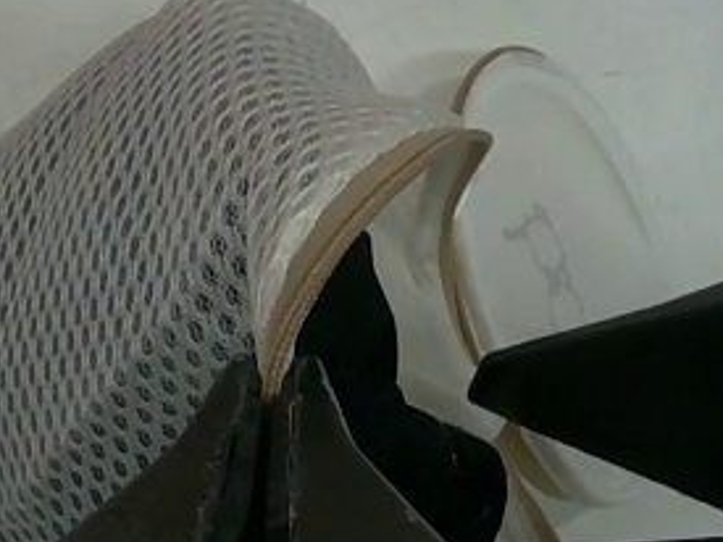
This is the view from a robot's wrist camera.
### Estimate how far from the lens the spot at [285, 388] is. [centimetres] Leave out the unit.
13.1

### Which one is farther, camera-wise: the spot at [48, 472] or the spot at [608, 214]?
spot at [608, 214]

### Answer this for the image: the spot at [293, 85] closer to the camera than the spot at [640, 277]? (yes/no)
Yes

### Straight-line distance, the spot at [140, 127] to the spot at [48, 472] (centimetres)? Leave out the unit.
5.9

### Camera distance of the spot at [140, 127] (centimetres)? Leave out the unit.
17.0

